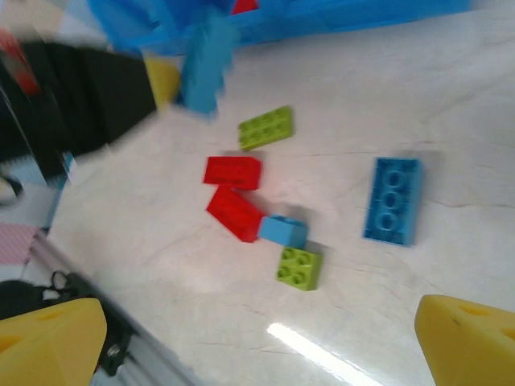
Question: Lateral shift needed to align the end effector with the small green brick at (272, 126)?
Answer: About 1.7cm to the right, I think.

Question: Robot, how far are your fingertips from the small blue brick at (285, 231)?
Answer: The small blue brick at (285, 231) is 17.7cm away.

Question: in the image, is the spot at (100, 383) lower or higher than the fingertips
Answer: In the image, the spot at (100, 383) appears lower than the fingertips.

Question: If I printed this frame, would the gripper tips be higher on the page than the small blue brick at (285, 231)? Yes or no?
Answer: No.

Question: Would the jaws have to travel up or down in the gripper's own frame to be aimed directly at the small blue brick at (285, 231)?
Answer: It's down in the gripper's frame.

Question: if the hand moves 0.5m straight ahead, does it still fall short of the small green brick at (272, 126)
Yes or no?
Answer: no

